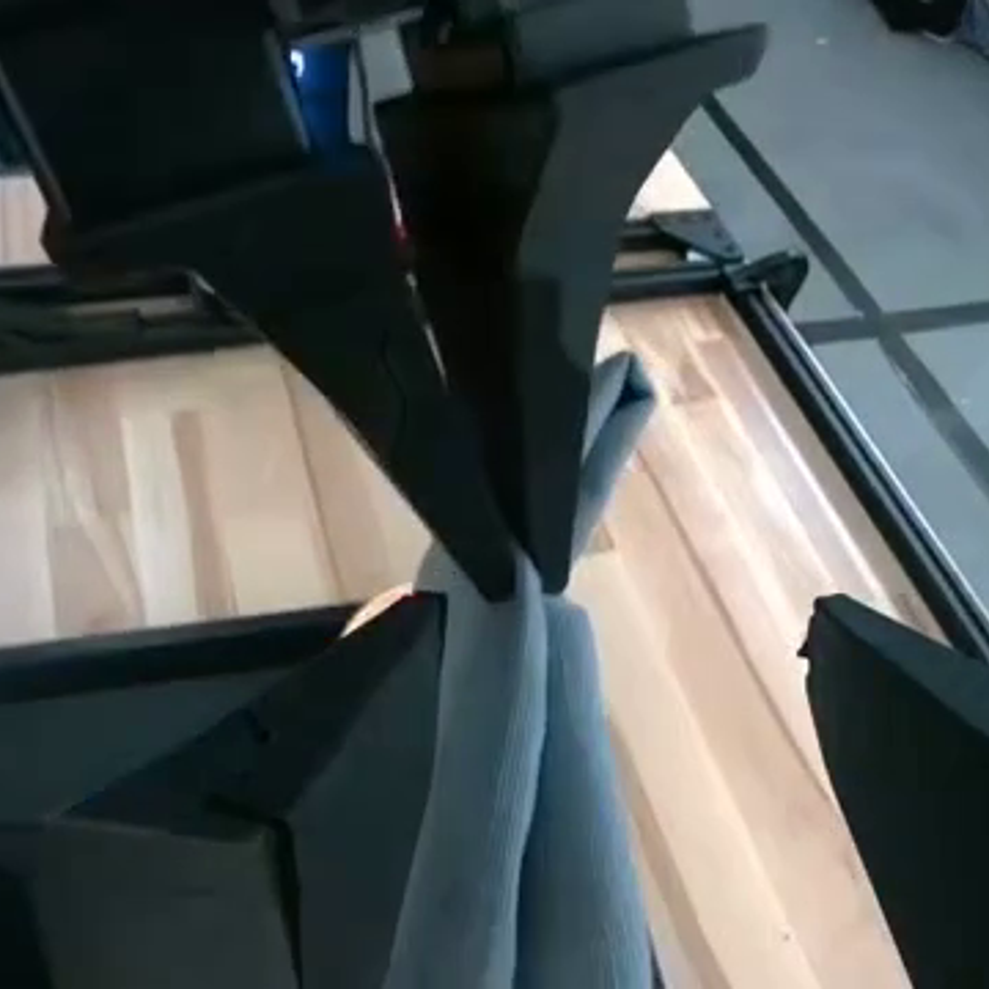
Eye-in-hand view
With the gripper as reference, the grey cloth napkin @ column 520, row 905 sits to the left.
The up/down offset of the grey cloth napkin @ column 520, row 905 from the tool axis, in the gripper's frame, is 42 mm down.
